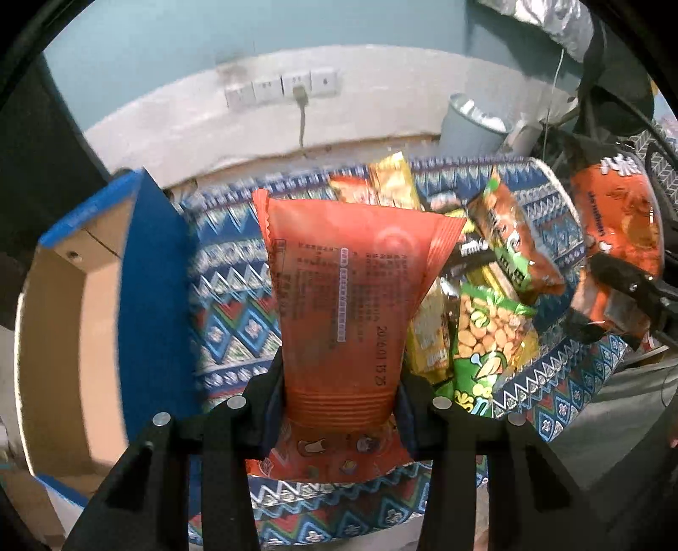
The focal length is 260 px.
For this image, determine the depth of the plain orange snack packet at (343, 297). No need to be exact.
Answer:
9cm
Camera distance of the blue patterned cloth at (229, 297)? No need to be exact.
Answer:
26cm
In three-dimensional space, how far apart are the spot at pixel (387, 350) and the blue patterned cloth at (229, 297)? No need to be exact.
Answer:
21cm
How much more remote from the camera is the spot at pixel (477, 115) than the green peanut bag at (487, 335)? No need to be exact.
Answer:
44cm
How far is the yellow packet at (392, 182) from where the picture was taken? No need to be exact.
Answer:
25cm
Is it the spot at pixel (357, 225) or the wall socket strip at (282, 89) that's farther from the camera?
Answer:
the wall socket strip at (282, 89)
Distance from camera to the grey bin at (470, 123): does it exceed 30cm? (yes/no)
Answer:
yes
